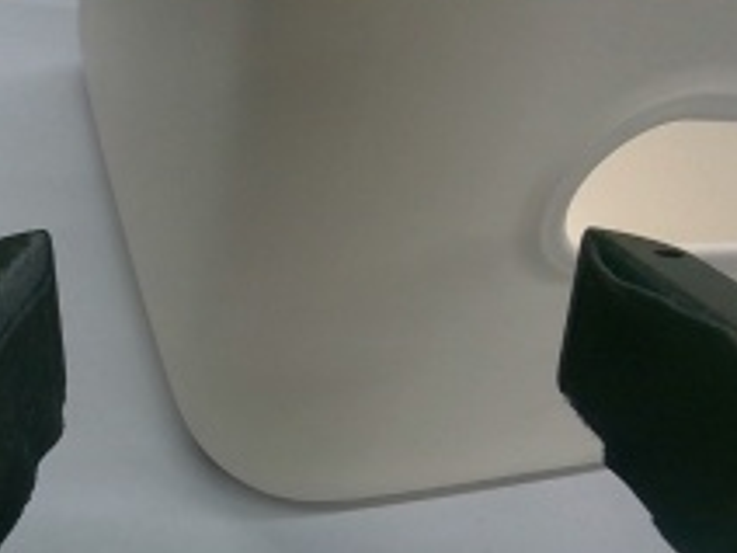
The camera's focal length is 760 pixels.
camera range to the white bin @ <359, 154>: 11.5 cm
point <717, 321> depth value: 8.6 cm
point <265, 206> depth estimate: 12.4 cm
measured depth of point <519, 133>: 11.9 cm
nearest to cam (point <547, 495>|point <182, 523>): Point <182, 523>
